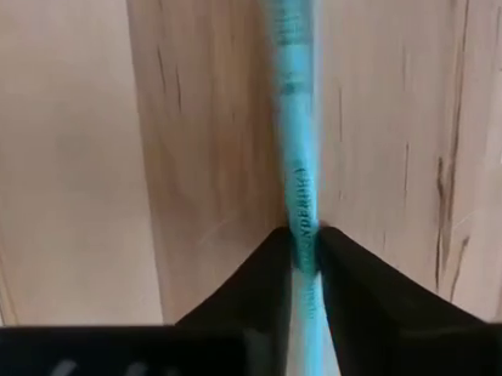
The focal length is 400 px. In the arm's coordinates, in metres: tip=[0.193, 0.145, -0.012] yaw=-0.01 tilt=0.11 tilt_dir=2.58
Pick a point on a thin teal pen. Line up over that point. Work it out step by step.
Thin teal pen: at (293, 140)
Going straight down, the gripper lands at: (311, 235)
Error right in the picture ≈ -0.005 m
Error up in the picture ≈ 0.029 m
Picture right, in the arm's axes = (cos(yaw), sin(yaw)) = (cos(-0.01), sin(-0.01)) = (1.000, -0.010)
Picture up, in the arm's axes = (-sin(yaw), cos(yaw)) = (0.010, 1.000)
Move = error right × picture right + error up × picture up = -0.005 × (1.000, -0.010) + 0.029 × (0.010, 1.000) = (-0.005, 0.029) m
New position = tip + move = (0.193, 0.145) + (-0.005, 0.029) = (0.188, 0.174) m
Distance to move = √((-0.005)² + 0.029²) = 0.029 m
Lined up before moving (within 0.02 m)? 0.029 ≥ 0.02, so no
